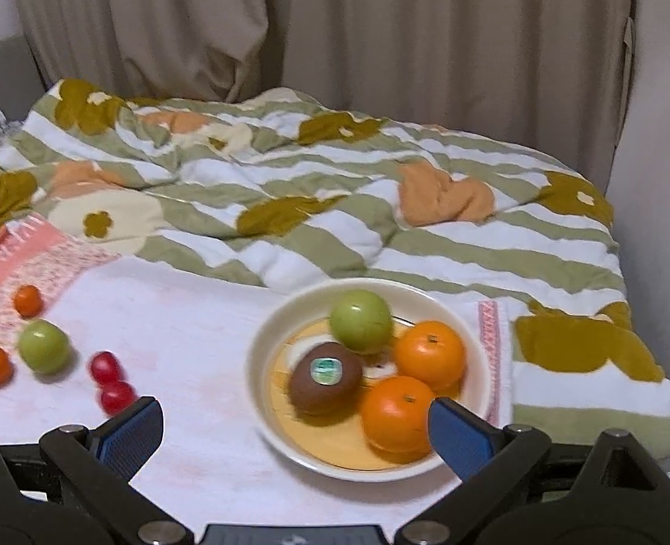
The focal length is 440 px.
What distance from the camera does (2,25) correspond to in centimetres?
120.5

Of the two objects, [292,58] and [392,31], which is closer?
[392,31]

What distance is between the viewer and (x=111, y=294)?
0.447m

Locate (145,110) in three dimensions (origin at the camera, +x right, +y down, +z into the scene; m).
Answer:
(-0.562, -0.498, 1.215)

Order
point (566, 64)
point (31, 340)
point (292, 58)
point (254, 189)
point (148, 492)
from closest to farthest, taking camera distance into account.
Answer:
point (148, 492) → point (31, 340) → point (254, 189) → point (566, 64) → point (292, 58)

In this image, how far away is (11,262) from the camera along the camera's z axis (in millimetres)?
493

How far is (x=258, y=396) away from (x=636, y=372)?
0.464 m

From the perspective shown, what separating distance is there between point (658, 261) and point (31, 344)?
1.143m

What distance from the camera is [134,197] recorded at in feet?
2.861

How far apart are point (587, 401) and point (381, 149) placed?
2.661 ft

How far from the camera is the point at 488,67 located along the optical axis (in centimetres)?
122.7

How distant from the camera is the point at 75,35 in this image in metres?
1.331

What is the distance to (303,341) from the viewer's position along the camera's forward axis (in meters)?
0.398

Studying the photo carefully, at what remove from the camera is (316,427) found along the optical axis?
332 millimetres

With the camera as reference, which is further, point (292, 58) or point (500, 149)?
point (292, 58)

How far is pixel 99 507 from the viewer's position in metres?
0.057

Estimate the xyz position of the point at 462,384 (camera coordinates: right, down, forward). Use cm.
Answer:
(10.8, 9.1, 35.7)

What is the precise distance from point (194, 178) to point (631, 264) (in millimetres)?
1114

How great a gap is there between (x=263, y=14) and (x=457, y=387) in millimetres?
1222

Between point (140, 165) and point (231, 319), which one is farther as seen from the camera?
point (140, 165)

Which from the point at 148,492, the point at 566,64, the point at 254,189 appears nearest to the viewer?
the point at 148,492

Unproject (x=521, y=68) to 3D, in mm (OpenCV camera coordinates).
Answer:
(581, -625, 1198)

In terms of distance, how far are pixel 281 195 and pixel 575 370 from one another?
0.687m
